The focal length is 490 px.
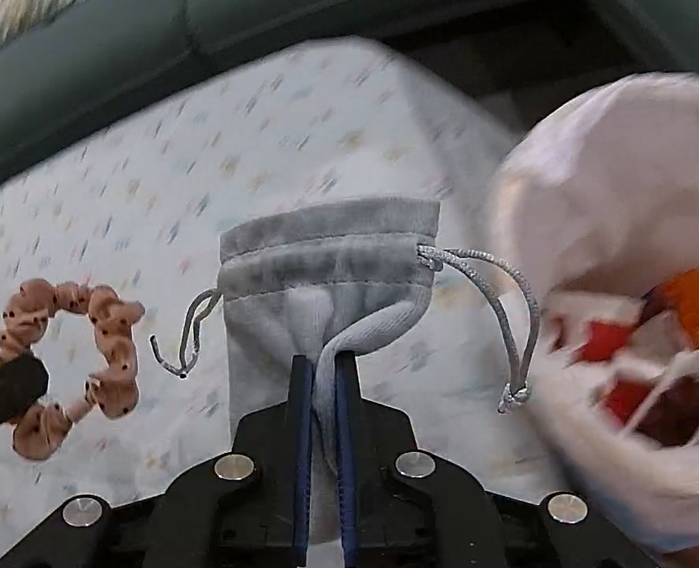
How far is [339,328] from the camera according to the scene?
0.439ft

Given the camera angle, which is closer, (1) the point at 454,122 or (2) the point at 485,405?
(2) the point at 485,405

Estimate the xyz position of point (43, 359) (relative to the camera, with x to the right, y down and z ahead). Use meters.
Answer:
(-0.239, 0.063, 0.329)

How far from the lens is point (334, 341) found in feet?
0.422

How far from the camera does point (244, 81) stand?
0.418 m

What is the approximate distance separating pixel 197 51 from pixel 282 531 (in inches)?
33.01

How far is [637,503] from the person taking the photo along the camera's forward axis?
0.594 feet

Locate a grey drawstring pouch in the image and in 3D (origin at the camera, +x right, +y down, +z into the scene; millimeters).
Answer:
(330, 264), at (-5, -5, 134)

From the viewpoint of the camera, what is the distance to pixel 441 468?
79mm

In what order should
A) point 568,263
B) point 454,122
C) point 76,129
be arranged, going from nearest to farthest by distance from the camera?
point 568,263 → point 454,122 → point 76,129

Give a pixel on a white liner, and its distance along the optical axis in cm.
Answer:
(676, 226), 34.0 cm

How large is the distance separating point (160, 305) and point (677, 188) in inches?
15.61

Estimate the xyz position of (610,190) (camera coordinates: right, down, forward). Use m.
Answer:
(0.193, -0.066, 0.320)

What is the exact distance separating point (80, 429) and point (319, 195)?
233 mm

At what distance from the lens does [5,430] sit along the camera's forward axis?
307 mm

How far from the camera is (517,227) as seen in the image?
243 mm

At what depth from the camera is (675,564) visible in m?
0.225

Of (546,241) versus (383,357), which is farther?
(546,241)

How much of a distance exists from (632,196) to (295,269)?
31.6 cm
